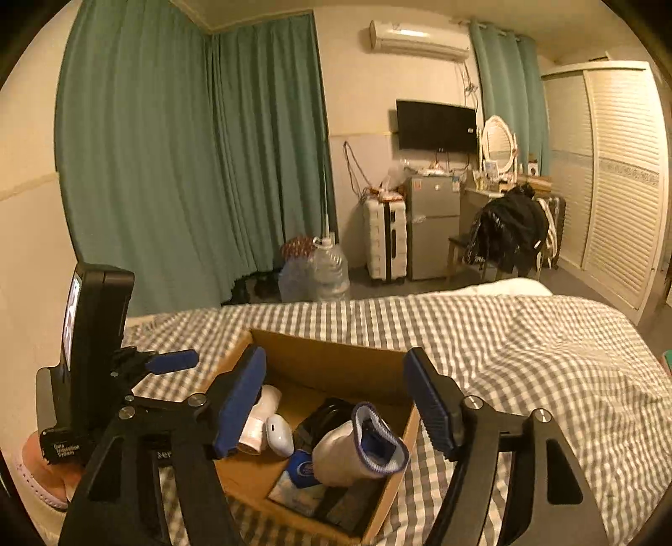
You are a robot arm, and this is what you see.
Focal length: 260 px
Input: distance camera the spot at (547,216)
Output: 99.1 cm.
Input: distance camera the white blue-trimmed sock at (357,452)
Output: 14.8 cm.
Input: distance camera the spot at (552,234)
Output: 104.7 cm.
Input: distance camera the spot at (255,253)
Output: 229.7 cm.
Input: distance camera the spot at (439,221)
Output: 176.8 cm.
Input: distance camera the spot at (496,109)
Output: 165.0 cm.
